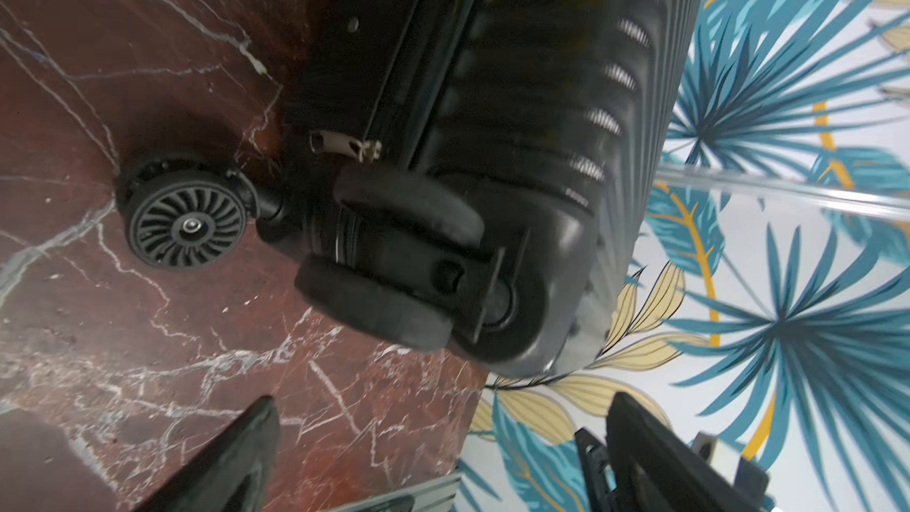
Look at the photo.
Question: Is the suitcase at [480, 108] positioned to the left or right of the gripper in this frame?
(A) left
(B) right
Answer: B

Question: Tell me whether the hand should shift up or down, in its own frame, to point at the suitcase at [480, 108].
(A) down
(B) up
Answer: B

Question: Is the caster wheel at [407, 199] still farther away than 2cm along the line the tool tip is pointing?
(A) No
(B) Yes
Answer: B

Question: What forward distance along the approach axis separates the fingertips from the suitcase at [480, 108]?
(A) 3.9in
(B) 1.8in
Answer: A

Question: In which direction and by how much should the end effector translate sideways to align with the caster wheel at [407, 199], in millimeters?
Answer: left: 10mm

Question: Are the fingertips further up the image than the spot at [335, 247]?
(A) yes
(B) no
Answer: B

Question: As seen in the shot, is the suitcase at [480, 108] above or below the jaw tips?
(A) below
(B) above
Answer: B

